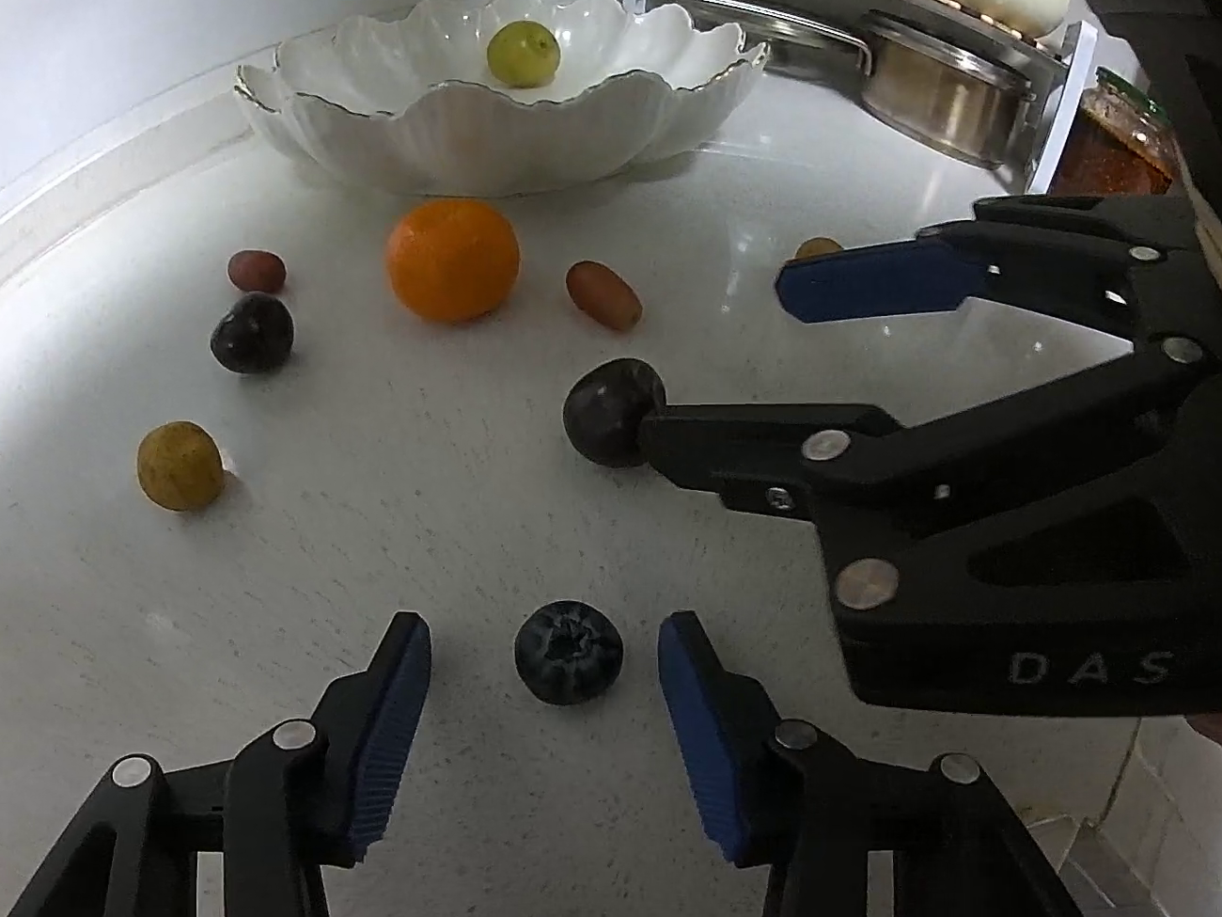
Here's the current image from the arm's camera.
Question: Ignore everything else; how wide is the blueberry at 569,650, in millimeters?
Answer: 22

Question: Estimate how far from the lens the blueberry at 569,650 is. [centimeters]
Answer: 11.3

